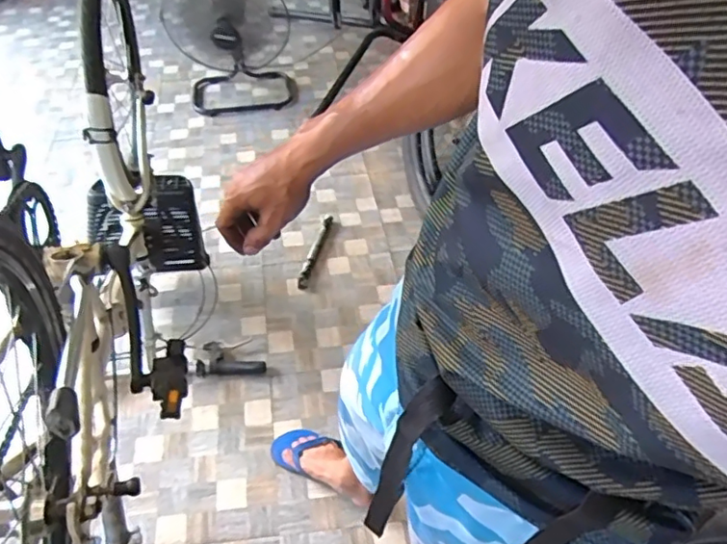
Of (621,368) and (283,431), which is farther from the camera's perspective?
(283,431)

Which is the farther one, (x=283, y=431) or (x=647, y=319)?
(x=283, y=431)

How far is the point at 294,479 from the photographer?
130.9 centimetres

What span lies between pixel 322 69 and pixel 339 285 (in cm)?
122.8

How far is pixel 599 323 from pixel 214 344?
136.8 centimetres

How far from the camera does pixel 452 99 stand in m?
0.505

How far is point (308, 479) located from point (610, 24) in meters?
1.246

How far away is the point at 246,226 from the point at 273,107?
1.778 meters

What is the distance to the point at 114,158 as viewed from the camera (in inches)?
45.35

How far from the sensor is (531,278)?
11.47 inches

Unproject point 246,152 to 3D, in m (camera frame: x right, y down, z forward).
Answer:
(-0.435, -0.444, 2.101)

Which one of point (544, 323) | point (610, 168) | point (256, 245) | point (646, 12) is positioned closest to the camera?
point (646, 12)

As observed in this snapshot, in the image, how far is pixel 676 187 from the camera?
212mm

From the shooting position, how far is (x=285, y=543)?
122.3 cm

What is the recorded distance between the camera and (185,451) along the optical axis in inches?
52.83

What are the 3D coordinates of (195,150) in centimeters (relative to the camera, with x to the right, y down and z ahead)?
(-64.7, -46.7, 216.0)

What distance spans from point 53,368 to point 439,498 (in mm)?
418

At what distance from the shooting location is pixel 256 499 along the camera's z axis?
1282 millimetres

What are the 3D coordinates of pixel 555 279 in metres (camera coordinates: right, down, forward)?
(0.087, 0.003, 0.275)

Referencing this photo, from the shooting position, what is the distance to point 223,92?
2377 mm

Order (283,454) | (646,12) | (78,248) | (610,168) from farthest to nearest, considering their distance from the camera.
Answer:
(283,454), (78,248), (610,168), (646,12)

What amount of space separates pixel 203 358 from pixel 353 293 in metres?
0.462

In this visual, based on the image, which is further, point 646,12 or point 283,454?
point 283,454
